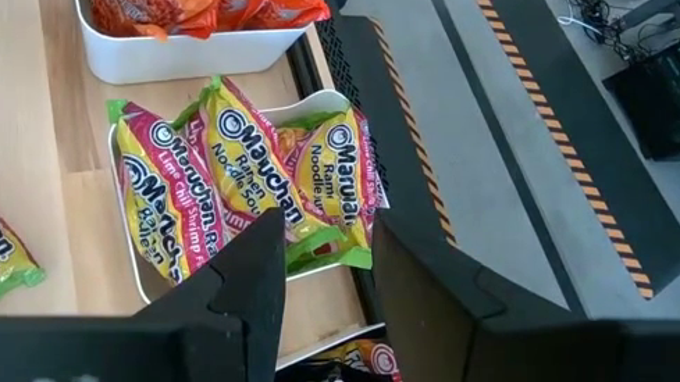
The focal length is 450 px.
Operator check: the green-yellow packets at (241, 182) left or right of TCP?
Pretty sure it's left.
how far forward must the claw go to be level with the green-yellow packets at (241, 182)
7.8 in or so.
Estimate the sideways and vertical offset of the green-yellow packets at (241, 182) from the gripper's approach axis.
It's 1.7 in to the left and 3.1 in down in the gripper's frame.
